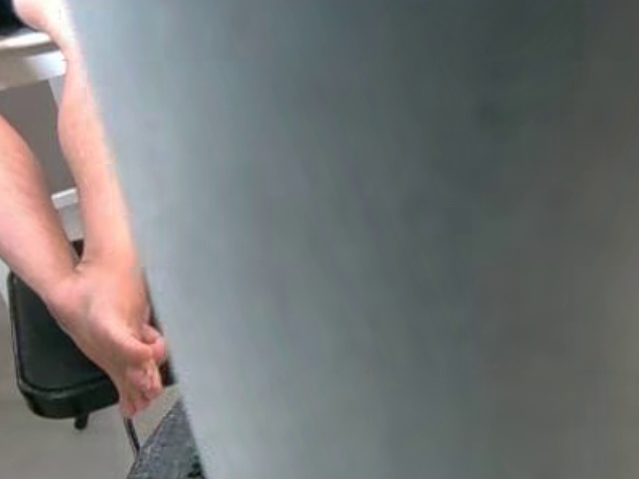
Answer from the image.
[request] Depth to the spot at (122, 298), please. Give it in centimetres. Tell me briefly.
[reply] Along the camera's viewing axis, the spot at (122, 298) is 77.8 centimeters out.
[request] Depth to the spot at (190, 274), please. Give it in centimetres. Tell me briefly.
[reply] Along the camera's viewing axis, the spot at (190, 274) is 5.5 centimeters out.
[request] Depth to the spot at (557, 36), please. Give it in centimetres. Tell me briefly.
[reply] Along the camera's viewing axis, the spot at (557, 36) is 3.9 centimeters out.
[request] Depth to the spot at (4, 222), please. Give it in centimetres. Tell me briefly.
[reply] Along the camera's viewing axis, the spot at (4, 222) is 74.9 centimeters out.
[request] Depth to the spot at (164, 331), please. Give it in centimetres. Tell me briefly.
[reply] Along the camera's viewing axis, the spot at (164, 331) is 6.3 centimeters out.
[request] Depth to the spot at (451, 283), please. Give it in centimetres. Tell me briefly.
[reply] Along the camera's viewing axis, the spot at (451, 283) is 4.7 centimeters out.
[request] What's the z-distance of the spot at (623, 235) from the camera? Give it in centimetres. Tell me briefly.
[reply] The range from the camera to the spot at (623, 235) is 4.4 centimeters.
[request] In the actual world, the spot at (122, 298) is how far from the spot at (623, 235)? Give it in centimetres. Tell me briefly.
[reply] Between the spot at (122, 298) and the spot at (623, 235), the distance is 77.7 centimeters.
